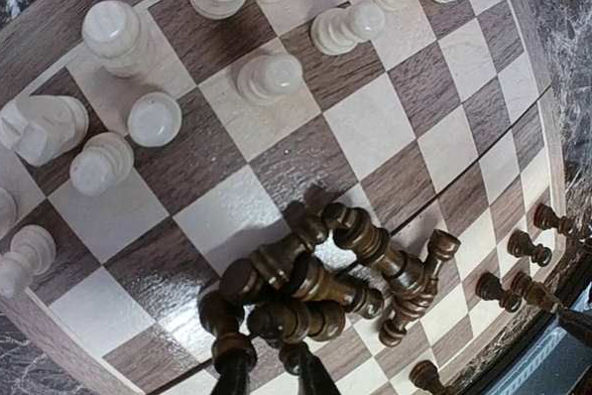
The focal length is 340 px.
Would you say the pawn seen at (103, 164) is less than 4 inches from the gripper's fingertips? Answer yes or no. Yes.
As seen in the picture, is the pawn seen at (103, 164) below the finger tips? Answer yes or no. No.
